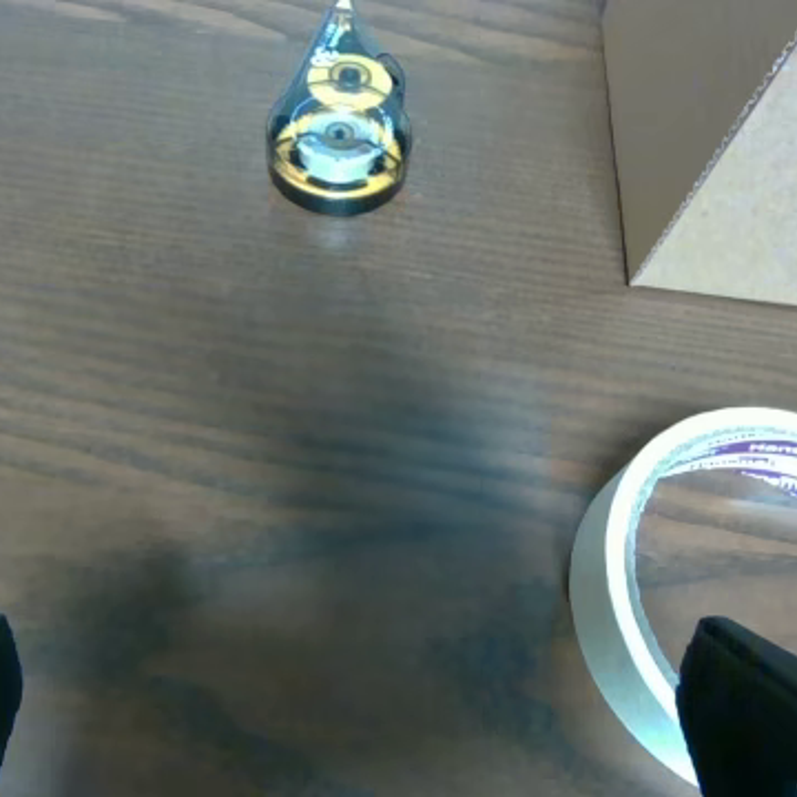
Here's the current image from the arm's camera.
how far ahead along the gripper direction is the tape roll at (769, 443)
The tape roll at (769, 443): 8.8 centimetres.
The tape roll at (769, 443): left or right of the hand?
right
